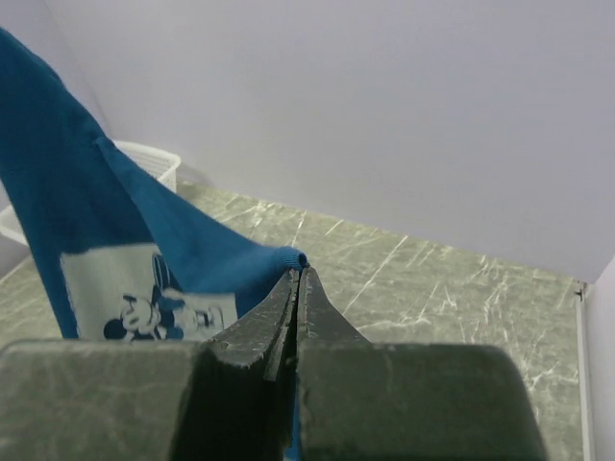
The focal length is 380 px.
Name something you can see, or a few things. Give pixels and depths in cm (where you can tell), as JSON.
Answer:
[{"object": "t-shirt", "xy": [106, 221]}, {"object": "basket", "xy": [149, 158], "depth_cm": 96.2}]

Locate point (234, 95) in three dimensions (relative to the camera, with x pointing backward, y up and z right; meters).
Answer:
(-0.762, 0.269, -0.162)

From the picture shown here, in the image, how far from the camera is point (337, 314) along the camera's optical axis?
0.10 meters

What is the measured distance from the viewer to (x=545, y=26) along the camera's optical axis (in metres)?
0.48

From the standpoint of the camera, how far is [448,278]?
2.428 ft

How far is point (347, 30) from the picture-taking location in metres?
0.58

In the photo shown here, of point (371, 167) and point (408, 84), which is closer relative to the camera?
point (408, 84)

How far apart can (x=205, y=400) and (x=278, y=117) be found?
0.76m

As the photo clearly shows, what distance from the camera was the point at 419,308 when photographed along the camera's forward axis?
0.70 meters

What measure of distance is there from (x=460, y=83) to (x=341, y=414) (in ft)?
2.06

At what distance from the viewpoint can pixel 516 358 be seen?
61.8 centimetres

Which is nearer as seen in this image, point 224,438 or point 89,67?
point 224,438

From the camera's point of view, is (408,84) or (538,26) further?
(408,84)

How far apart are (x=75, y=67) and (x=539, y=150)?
101.7 cm

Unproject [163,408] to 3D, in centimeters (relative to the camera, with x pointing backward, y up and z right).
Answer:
(-3.1, -1.5, -1.2)

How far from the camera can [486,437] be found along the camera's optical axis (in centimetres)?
2.9

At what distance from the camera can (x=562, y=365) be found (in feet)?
1.99

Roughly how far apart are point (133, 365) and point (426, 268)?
30.21 inches
